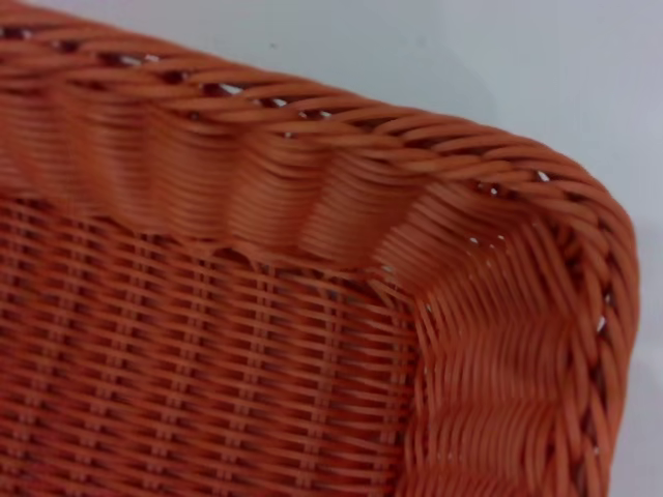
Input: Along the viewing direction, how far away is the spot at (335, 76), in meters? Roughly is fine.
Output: Its depth is about 0.24 m.
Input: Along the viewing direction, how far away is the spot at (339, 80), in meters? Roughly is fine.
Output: Its depth is about 0.24 m.
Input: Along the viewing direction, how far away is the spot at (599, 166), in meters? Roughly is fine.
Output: Its depth is about 0.26 m.
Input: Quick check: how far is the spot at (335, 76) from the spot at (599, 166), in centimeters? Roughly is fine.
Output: Just about 11 cm.
